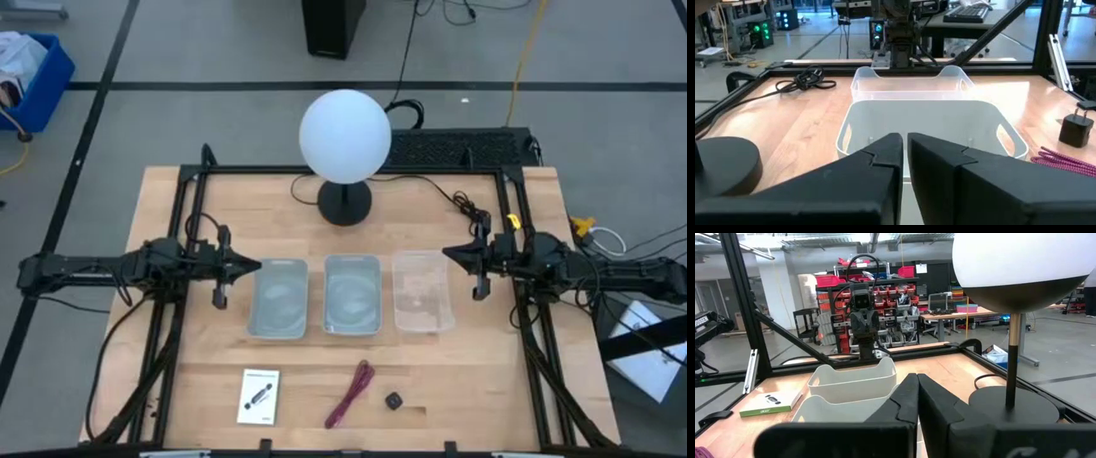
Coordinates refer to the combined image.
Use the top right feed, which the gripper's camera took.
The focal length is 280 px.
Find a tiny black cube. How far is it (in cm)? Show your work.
Location: (1074, 127)
Opposite edges: (1070, 145), (1080, 115)
Size in the image = √((1080 - 1070)² + (145 - 115)²) = 32 px
True size ≈ 4.7 cm
Depth = focal length × true size / size in the image = 280 × 4.7 / 32 = 41.1 cm
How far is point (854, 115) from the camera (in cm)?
37.4
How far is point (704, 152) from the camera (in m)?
0.383
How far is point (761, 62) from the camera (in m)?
3.477
